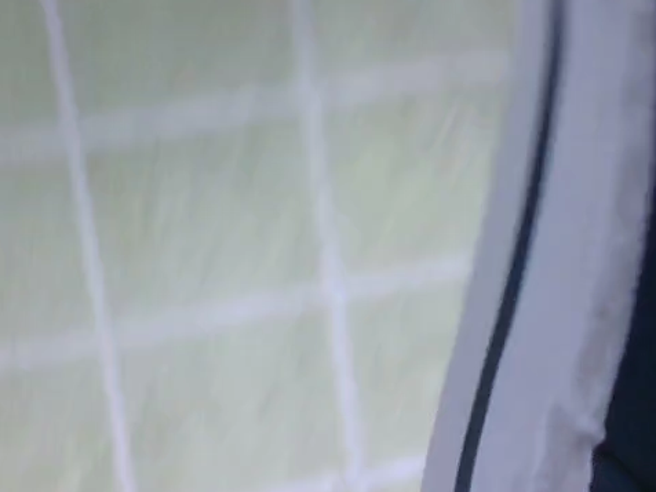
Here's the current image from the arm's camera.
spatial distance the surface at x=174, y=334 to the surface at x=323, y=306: 0.031 m
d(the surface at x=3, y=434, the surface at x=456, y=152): 0.108 m
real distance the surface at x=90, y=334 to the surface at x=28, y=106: 0.047 m
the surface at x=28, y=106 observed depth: 0.240 m
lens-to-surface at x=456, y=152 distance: 0.257 m
